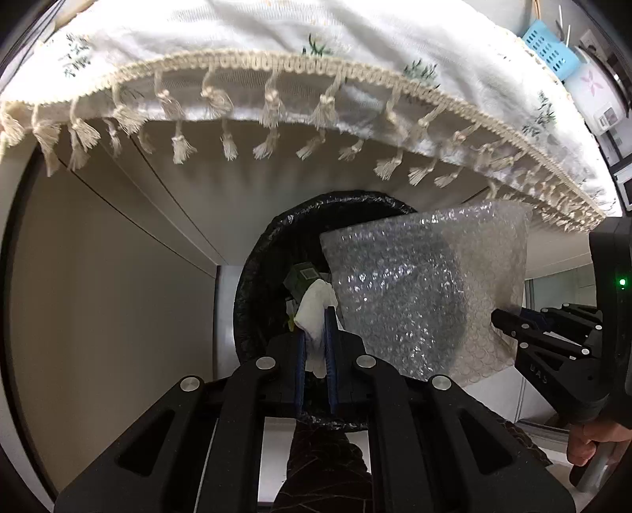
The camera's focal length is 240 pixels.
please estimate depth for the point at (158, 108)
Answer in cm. 10 cm
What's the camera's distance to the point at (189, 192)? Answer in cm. 28 cm
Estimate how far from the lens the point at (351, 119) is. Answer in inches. 5 in
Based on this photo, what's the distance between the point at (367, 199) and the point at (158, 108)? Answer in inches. 9 in
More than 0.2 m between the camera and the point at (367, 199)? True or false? true
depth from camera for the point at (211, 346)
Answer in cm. 70 cm
